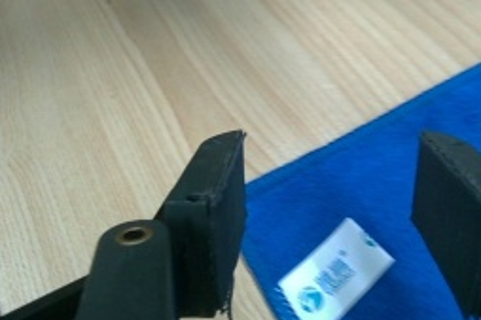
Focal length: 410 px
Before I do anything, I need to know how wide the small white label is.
0.021 metres.
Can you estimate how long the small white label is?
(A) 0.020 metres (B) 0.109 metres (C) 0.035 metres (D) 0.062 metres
C
